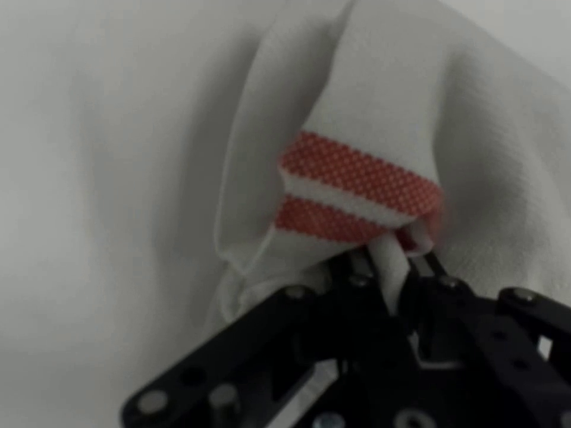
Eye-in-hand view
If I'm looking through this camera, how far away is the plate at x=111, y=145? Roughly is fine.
can't see any plate
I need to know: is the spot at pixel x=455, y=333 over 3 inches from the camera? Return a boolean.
true
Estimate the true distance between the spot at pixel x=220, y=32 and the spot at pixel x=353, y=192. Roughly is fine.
around 3 inches
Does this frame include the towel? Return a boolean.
true
